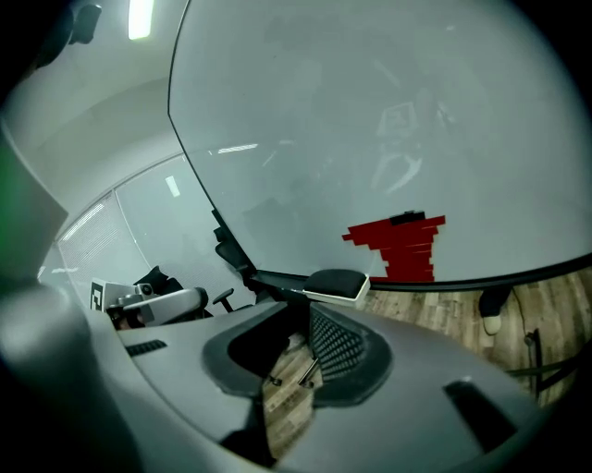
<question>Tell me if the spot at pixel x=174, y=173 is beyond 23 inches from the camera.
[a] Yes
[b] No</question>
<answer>a</answer>
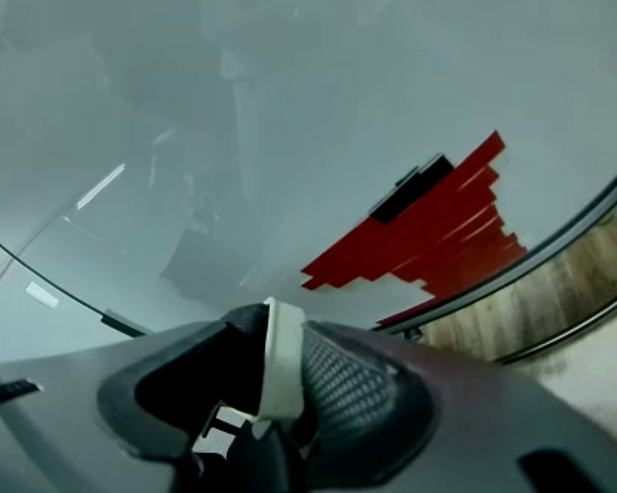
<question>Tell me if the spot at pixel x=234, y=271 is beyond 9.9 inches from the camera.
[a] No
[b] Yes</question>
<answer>a</answer>
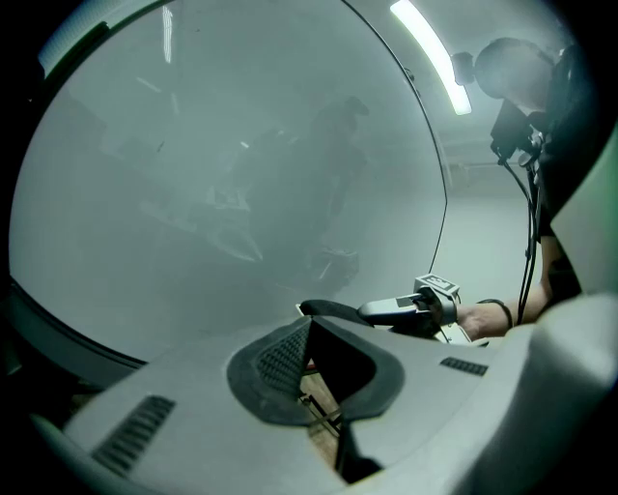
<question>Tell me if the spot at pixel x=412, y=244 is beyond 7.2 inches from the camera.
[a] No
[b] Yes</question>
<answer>b</answer>
